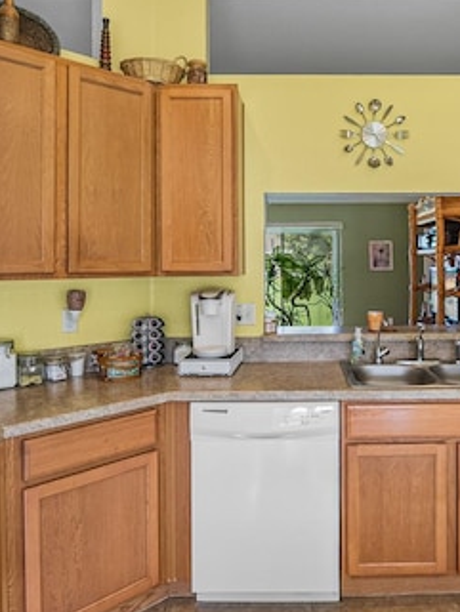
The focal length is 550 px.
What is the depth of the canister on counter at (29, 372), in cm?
230.7
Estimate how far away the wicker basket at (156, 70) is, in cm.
247.1
